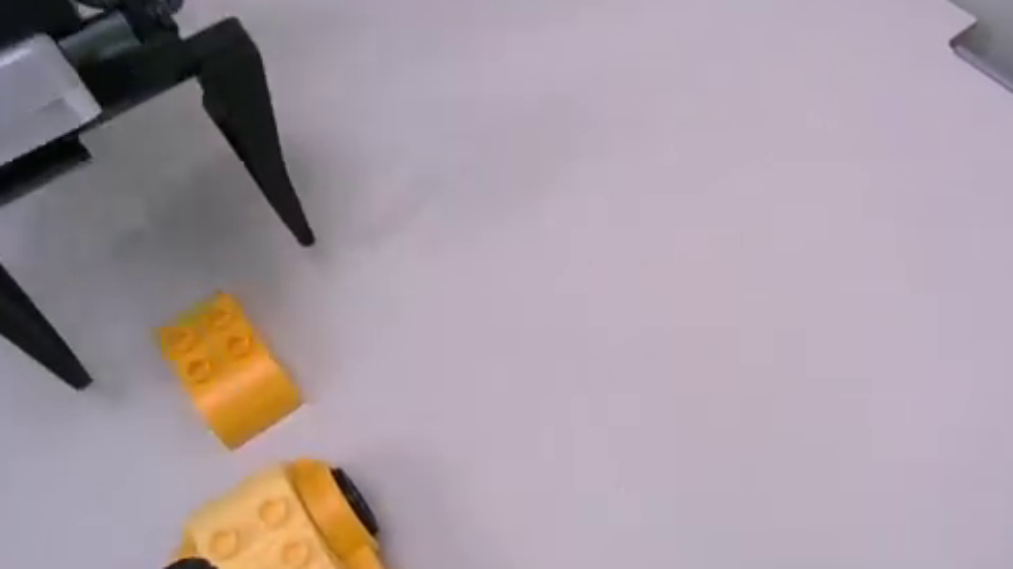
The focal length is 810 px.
Input: The block near (242, 392): how long?
Output: about 5.6 cm
Input: Hey, how wide's the block near (242, 392)?
Output: about 3.1 cm
